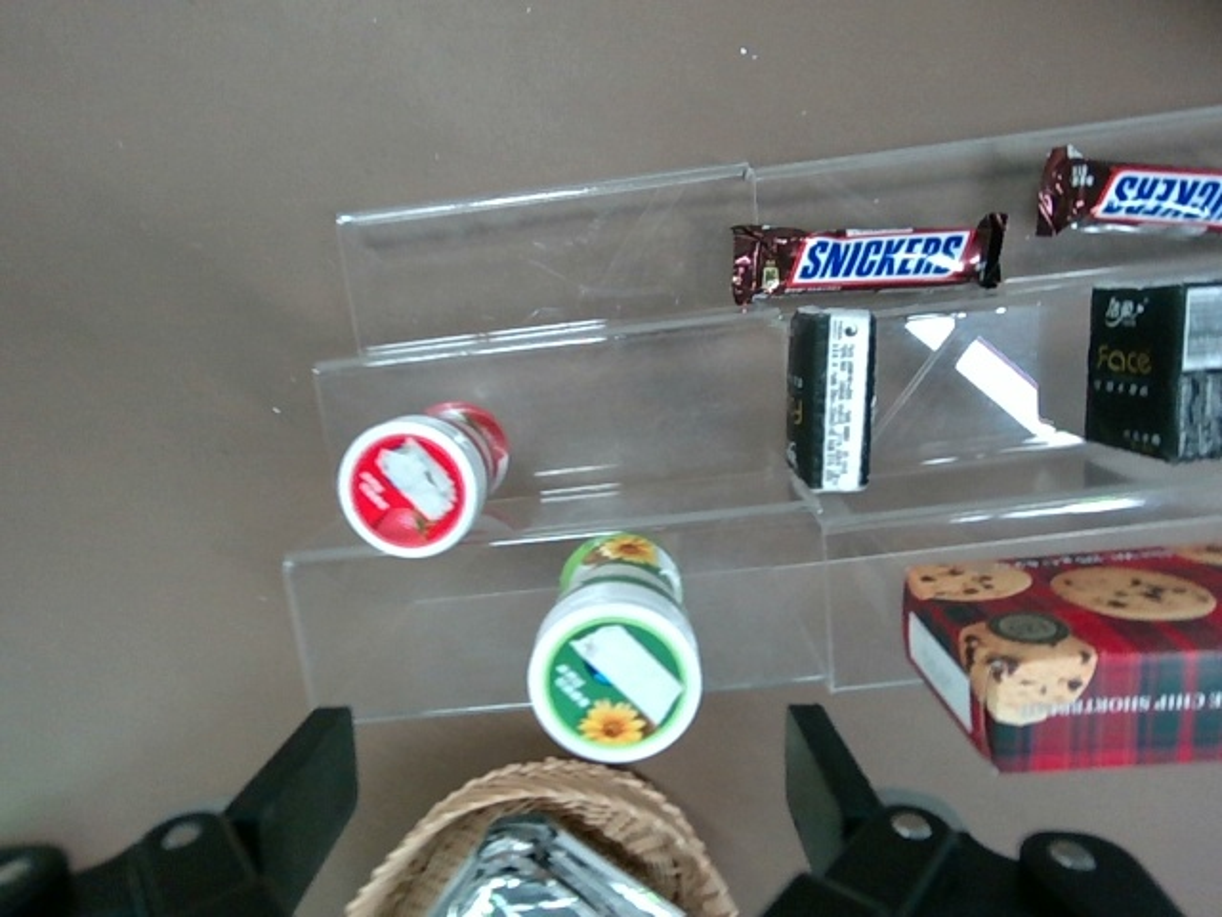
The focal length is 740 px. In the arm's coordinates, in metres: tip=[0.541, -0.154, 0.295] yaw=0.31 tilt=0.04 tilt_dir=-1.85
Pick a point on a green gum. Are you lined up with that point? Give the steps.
Green gum: pixel (615, 669)
Spot straight below the gripper: (596, 584)
Error right in the image ≈ 0.005 m
Error up in the image ≈ -0.024 m
Image right, in the arm's axes = (cos(yaw), sin(yaw)) = (cos(0.31), sin(0.31)) = (0.952, 0.305)
Image up, in the arm's axes = (-sin(yaw), cos(yaw)) = (-0.305, 0.952)
Move = error right × image right + error up × image up = 0.005 × (0.952, 0.305) + (-0.024) × (-0.305, 0.952) = (0.012, -0.021) m
Target = tip + move = (0.541, -0.154) + (0.012, -0.021) = (0.553, -0.175) m
Distance to move = √(0.012² + (-0.021)²) = 0.024 m
Lined up (within 0.02 m)? 0.024 ≥ 0.02, so no
